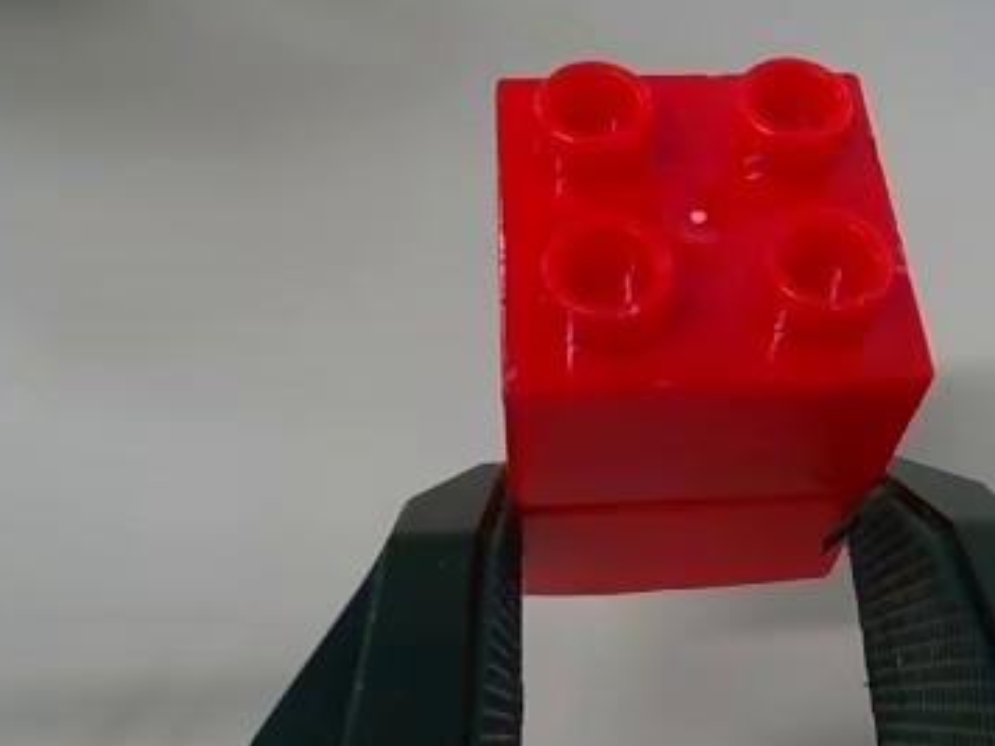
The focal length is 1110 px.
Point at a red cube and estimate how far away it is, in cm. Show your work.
Location: (711, 308)
Edges: (504, 329), (918, 315)
Size in the image = sqrt((918 - 504)^2 + (329 - 315)^2) = 414 px
True size ≈ 3.0 cm
Depth = focal length * true size / size in the image = 1110 * 3.0 / 414 = 8.0 cm
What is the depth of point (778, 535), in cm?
9.8
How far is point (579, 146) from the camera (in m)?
0.08
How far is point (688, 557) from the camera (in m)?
0.10
